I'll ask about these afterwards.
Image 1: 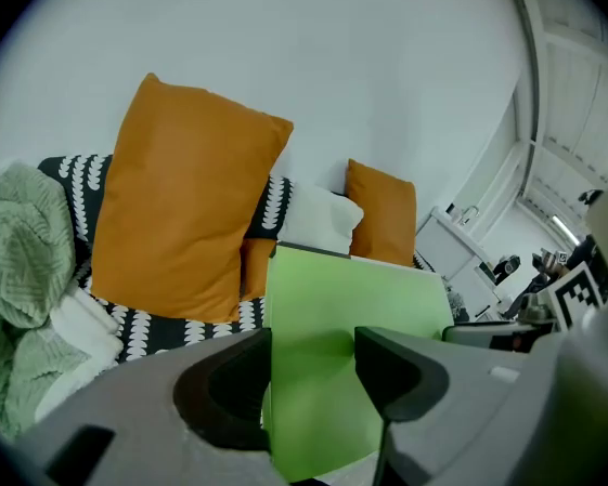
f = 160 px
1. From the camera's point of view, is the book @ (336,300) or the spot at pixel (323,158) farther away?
the spot at pixel (323,158)
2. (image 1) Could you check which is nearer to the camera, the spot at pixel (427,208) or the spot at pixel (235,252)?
the spot at pixel (235,252)
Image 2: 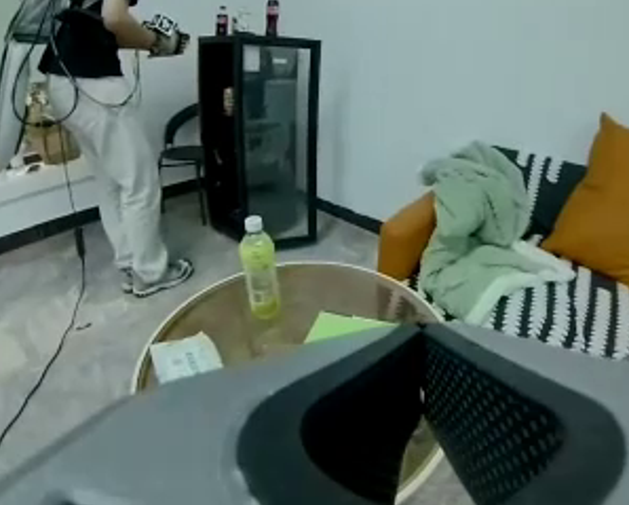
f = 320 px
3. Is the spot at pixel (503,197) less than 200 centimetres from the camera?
yes
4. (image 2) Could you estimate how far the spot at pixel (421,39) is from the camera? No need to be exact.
112 centimetres
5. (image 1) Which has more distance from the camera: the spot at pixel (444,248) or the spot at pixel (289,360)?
the spot at pixel (444,248)
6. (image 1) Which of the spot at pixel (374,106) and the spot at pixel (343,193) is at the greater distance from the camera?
the spot at pixel (343,193)
